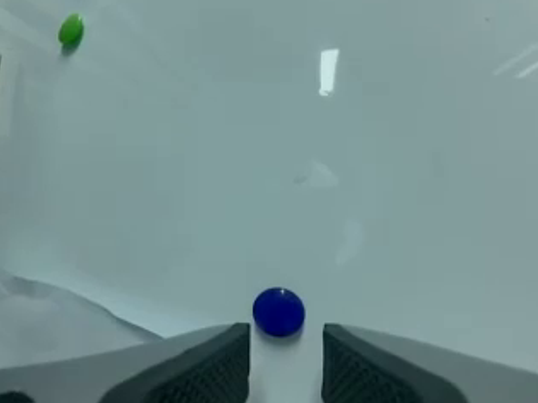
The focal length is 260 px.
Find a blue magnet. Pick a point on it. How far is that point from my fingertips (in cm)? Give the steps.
Where the fingertips would meet: pixel (267, 316), depth ≈ 10.7 cm
Blue magnet: pixel (277, 313), depth ≈ 13.6 cm
Forward = object depth - fingertip depth = 13.6 - 10.7 = 2.9 cm
Right of the fingertips ≈ 0.4 cm
Down from the fingertips ≈ 1.3 cm
Distance = √(forward² + right² + down²) = √(2.9² + 0.4² + 1.3²) = 3.2 cm
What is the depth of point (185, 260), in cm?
15.1
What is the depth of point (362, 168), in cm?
13.6
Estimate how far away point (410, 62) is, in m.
0.131
